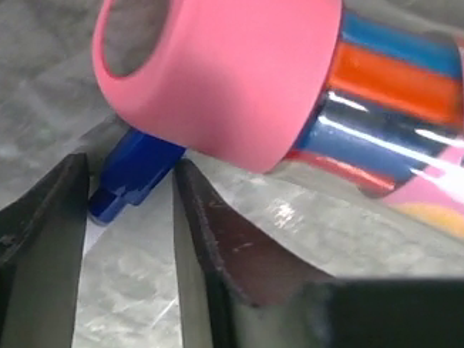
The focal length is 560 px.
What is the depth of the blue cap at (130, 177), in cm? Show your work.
Physical span ≈ 1.4 cm
Endpoints: (108, 157), (148, 193)
Span in the image = √((148 - 108)² + (193 - 157)²) = 54 px
Depth = focal length · physical span / span in the image = 560 · 1.4 / 54 = 14.5 cm
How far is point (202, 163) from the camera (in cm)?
15.1
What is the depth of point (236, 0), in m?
0.10
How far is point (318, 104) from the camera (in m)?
0.10
